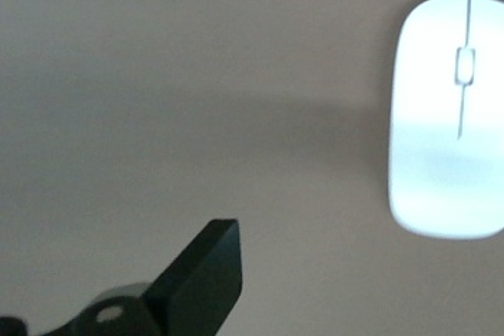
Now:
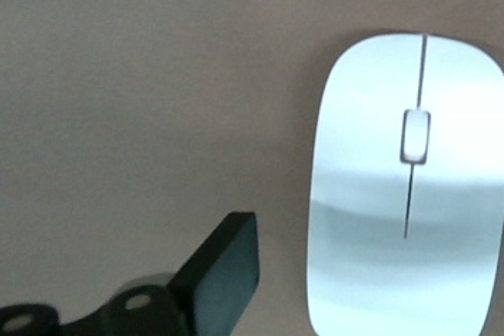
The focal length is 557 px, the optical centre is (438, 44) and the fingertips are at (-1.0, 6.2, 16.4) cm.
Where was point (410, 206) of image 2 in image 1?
[463, 114]
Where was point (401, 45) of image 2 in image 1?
[452, 3]
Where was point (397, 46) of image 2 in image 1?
[449, 5]
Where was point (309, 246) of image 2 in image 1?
[391, 156]
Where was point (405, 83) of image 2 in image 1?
[457, 30]
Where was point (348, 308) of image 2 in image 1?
[419, 197]
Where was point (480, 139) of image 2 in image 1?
out of view
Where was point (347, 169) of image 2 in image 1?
[418, 93]
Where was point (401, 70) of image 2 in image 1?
[453, 21]
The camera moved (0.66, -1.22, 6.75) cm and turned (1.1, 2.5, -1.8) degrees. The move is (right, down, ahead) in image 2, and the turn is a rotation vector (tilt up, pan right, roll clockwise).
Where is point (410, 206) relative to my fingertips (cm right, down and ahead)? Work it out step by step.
Match in image 1: (463, 114)
Lens distortion: small
Without the rotation = (463, 114) rotated by (-1.1, -2.5, 1.8) degrees = (436, 125)
Disparity in y = 125 - 206 = -81 px
Pixels from centre = 125 - 44 = 81 px
Depth = (focal length × move down - pixels from centre × move ahead) / disparity = (557 × (-1.22) - 81 × 6.75) / (-81) = (-679.54 - 546.75) / (-81) = -1226.29 / (-81) = 15.1 cm
Right of the camera = (x - centre x) × depth / focal length = (410 - 438) × 15.1 / 557 = -0.8 cm
Down from the camera = (y - centre y) × depth / focal length = (206 - 44) × 15.1 / 557 = 4.4 cm
From the fingertips = (right, down, depth) - fingertips = (-0.8, 4.4, 15.1) - (-1.0, 6.2, 16.4) = (0.2, -1.8, -1.3) cm
Between the fingers? no
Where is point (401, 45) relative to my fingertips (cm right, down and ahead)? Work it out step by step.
Match in image 1: (452, 3)
Lens distortion: small
Without the rotation = (452, 3) rotated by (-1.1, -2.5, 1.8) degrees = (429, 14)
Disparity in y = 14 - 45 = -31 px
Pixels from centre = 14 - 44 = -30 px
Depth = (focal length × move down - pixels from centre × move ahead) / disparity = (557 × (-1.22) - (-30) × 6.75) / (-31) = (-679.54 - (-202.5)) / (-31) = -477.04 / (-31) = 15.4 cm
Right of the camera = (x - centre x) × depth / focal length = (401 - 438) × 15.4 / 557 = -1.0 cm
Down from the camera = (y - centre y) × depth / focal length = (45 - 44) × 15.4 / 557 = 0.0 cm
From the fingertips = (right, down, depth) - fingertips = (-1.0, 0.0, 15.4) - (-1.0, 6.2, 16.4) = (0.0, -6.2, -1.0) cm
Between the fingers? no
